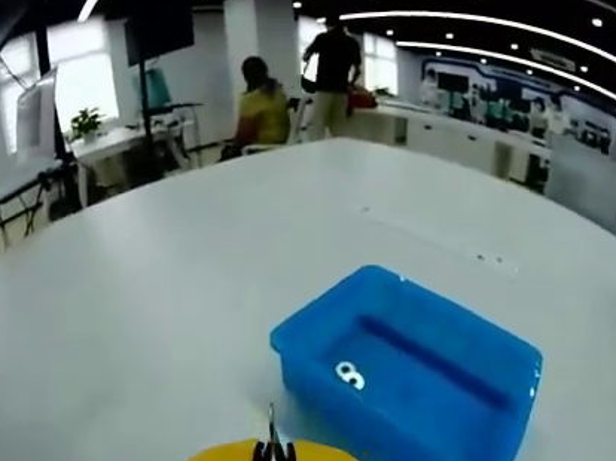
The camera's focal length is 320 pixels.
Q: What distance separates point (509, 92) from the camera?
A: ~158.8 inches
Q: Which object, point (433, 136) or the container at (380, 412), has more distance to the camera?
A: point (433, 136)
Q: quick check: point (128, 281) or point (124, 318) closer to cam?
A: point (124, 318)
Q: What's the straight distance from the container at (380, 412) over to point (478, 320)?
A: ~4.5 inches
Q: How far away does point (487, 63) sit from the point where this was shot?
A: ~174.3 inches
